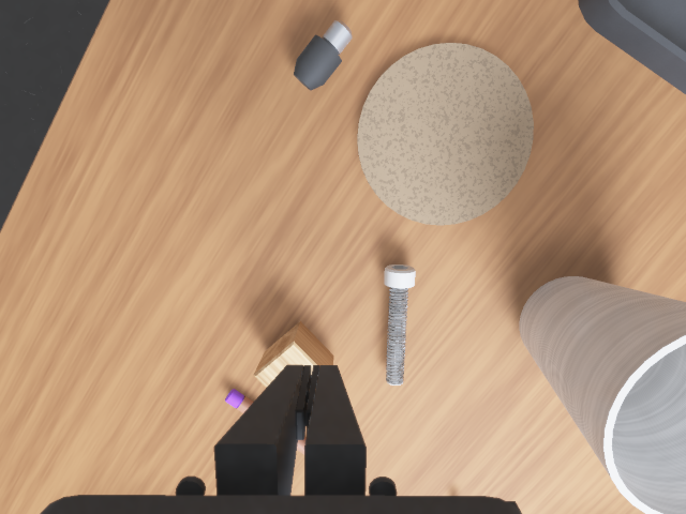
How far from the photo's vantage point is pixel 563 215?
0.234 metres

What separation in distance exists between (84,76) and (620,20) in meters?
0.291

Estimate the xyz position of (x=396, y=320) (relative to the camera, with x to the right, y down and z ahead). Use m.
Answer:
(0.033, 0.039, 0.236)

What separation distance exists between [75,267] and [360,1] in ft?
0.776

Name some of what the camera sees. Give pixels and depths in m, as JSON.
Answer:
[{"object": "coaster", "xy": [445, 134], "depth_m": 0.221}, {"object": "block", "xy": [293, 352], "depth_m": 0.222}, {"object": "cup", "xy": [600, 368], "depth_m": 0.156}, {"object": "plug", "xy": [322, 56], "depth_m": 0.200}, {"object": "bolt", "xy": [397, 319], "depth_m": 0.236}]

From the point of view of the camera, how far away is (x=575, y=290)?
213mm

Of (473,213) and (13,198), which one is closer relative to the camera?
(473,213)

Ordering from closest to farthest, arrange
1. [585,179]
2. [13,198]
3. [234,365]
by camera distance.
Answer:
1. [585,179]
2. [234,365]
3. [13,198]

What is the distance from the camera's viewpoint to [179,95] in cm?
22.4

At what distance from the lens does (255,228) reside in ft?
0.787

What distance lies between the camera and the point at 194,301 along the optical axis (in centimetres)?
25.1

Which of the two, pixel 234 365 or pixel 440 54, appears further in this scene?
pixel 234 365

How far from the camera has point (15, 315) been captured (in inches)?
10.09

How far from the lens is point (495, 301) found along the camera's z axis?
0.810 ft

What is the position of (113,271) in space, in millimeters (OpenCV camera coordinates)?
(-148, 9, 248)

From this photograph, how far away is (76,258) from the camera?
0.809ft

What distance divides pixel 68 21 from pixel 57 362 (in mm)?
1212

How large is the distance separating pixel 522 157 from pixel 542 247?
58 mm
